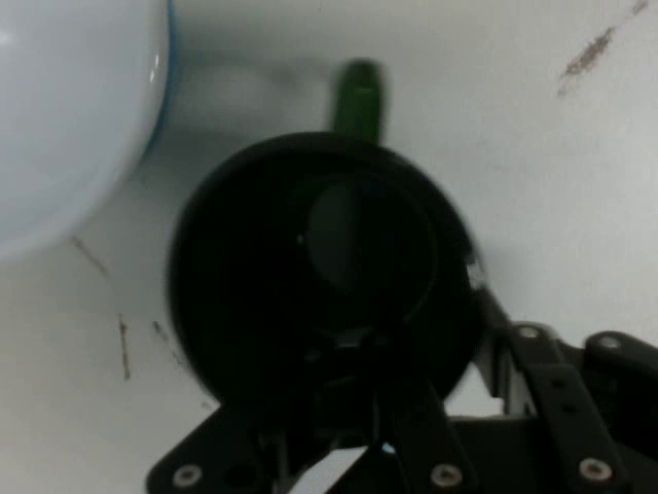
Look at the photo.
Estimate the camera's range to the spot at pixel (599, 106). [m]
0.227 m
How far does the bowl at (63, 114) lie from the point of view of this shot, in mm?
244 mm
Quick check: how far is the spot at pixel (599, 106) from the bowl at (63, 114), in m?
0.202 m
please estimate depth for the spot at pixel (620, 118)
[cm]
22.7 cm
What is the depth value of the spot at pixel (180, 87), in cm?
24.1 cm
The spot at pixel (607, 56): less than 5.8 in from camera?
nope
